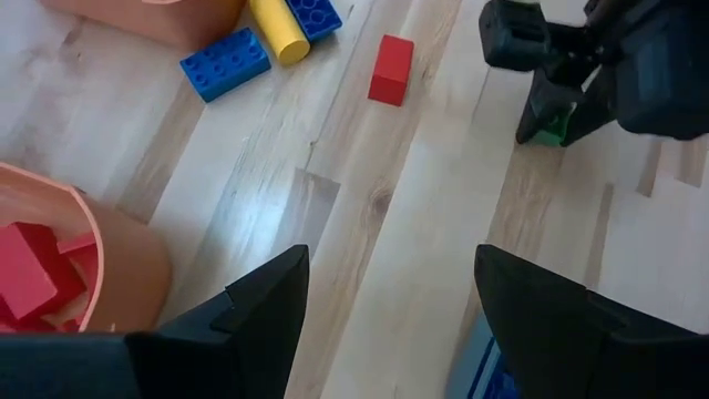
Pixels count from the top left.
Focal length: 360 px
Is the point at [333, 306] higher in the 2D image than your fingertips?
no
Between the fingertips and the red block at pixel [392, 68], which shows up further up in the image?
the red block at pixel [392, 68]
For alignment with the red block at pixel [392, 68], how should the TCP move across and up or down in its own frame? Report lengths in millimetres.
right by 18 mm, then up by 59 mm
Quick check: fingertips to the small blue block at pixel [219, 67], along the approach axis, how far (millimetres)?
210 mm
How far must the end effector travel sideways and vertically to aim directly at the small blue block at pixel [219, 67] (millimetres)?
left by 122 mm, then up by 60 mm
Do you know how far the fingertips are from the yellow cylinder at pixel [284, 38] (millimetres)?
244 mm
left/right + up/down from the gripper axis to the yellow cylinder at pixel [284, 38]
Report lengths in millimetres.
left by 70 mm, then up by 82 mm
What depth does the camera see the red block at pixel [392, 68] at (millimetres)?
300 mm
